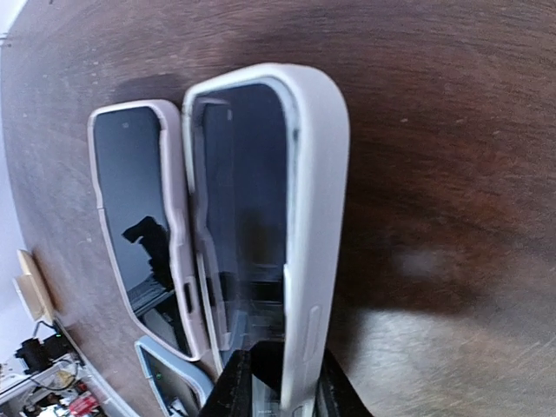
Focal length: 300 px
In which lateral direction, left or right, does the narrow white-cased phone seen at (135,143) sit relative to the gripper?
(A) right
(B) left
B
In gripper-forward terms, how far away is the narrow white-cased phone seen at (135,143) from the tips?
(A) 2.5 inches
(B) 1.2 inches
A
In the gripper's own coordinates, how far up or down is the narrow white-cased phone seen at (135,143) from its approach axis?
(A) 2.5 inches down
(B) 2.5 inches up
B
